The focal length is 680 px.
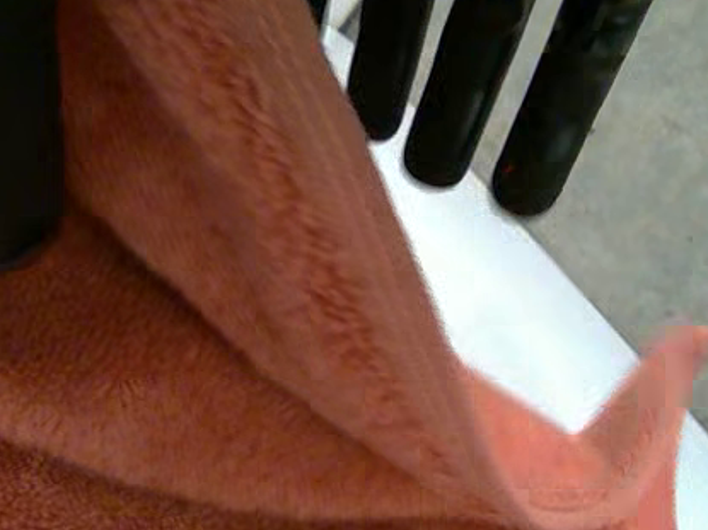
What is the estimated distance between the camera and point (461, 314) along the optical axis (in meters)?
0.345

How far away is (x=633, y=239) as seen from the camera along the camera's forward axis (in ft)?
1.795

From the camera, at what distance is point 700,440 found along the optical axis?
1.511ft

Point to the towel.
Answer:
[106,483]

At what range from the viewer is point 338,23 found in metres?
0.816

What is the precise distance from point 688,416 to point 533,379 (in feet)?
0.687

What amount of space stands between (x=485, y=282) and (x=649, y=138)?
23.9cm

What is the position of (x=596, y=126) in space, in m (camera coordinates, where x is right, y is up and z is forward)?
(0.207, 0.119, 0.587)

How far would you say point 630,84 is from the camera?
0.571m

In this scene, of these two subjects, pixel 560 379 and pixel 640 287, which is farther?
pixel 640 287

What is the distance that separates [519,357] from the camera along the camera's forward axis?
0.355 meters

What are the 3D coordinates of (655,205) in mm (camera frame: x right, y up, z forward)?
(235, 47, 540)

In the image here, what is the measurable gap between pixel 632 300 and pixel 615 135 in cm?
14.0

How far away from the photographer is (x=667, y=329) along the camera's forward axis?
0.518 m

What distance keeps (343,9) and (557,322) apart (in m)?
0.517

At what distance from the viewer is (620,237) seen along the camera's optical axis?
1.820 ft
